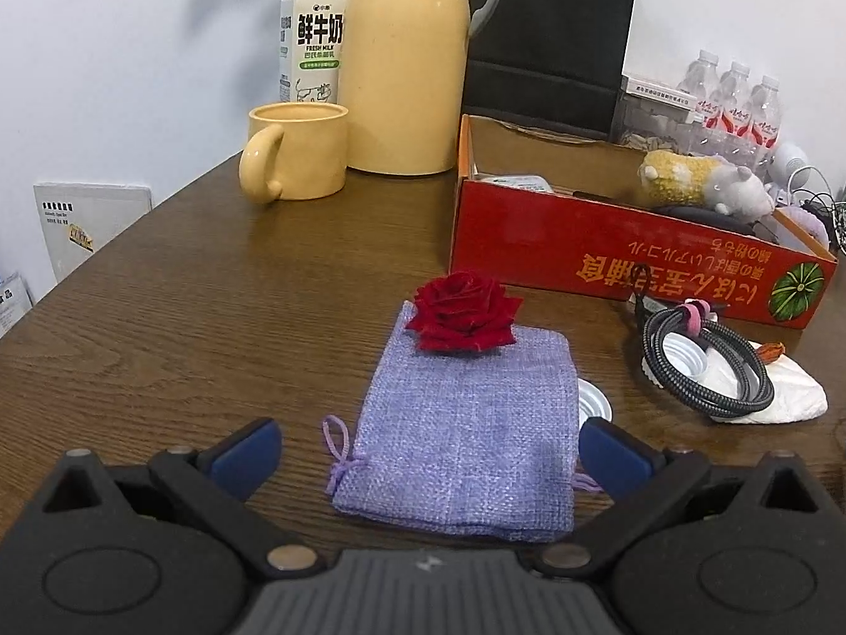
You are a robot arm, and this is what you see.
Is this statement false or true: the yellow mug is smaller than the red rose seen at (462, 314) in real life? false
To get the yellow mug sliding toward the purple drawstring pouch, which side of it do I hit, right or left, camera view? left
A scanner reads this picture one horizontal line at a time, beginning with the bottom line. Which of the yellow mug or the red rose seen at (462, 314) does it reach first? the red rose
Moving the white cap seen at (594, 398) only sideways to close the gap with the yellow mug, does it go left or right? left
If the purple drawstring pouch is tapped gently on its right side as the camera sees it, so it shifts a bit, are the white cap seen at (594, 398) and the purple drawstring pouch further apart or closer together afterwards? further apart
Would it be accurate to say the white cap seen at (594, 398) is farther from the camera than the yellow mug? no
